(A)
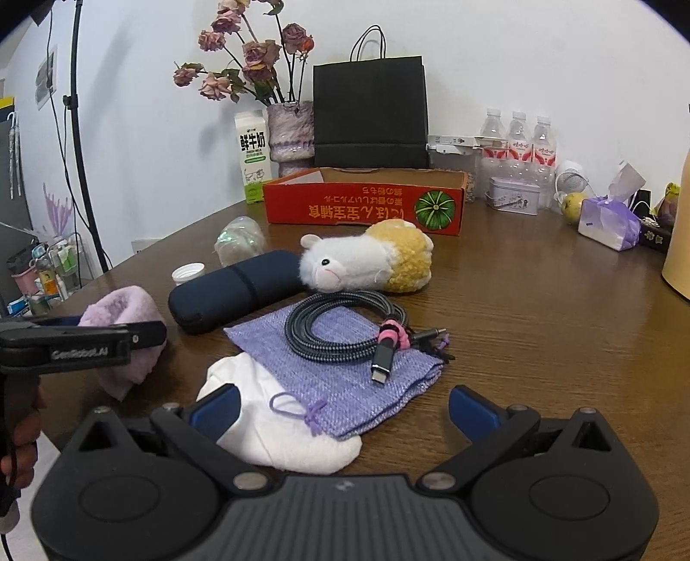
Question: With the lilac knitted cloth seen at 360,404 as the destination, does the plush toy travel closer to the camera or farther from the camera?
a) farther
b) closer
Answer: b) closer

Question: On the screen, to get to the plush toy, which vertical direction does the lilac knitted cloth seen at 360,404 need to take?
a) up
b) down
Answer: a) up

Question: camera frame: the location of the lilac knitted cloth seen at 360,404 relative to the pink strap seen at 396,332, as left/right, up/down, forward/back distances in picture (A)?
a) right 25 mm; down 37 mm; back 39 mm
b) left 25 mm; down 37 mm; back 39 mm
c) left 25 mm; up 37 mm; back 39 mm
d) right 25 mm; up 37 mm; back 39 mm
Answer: b) left 25 mm; down 37 mm; back 39 mm

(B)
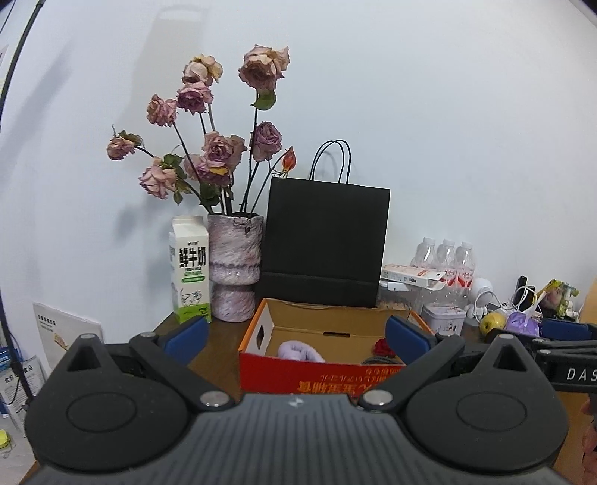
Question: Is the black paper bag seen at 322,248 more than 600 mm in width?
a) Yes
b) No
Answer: b) No

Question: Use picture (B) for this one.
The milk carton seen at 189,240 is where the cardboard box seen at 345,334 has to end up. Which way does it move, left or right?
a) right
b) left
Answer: b) left

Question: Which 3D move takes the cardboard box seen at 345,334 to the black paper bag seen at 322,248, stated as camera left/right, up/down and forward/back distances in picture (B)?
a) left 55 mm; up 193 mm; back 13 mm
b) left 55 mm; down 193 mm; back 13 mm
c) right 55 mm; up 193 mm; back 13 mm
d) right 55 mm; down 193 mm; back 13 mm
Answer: a) left 55 mm; up 193 mm; back 13 mm

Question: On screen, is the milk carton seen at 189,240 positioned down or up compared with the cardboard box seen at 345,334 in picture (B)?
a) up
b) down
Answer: a) up

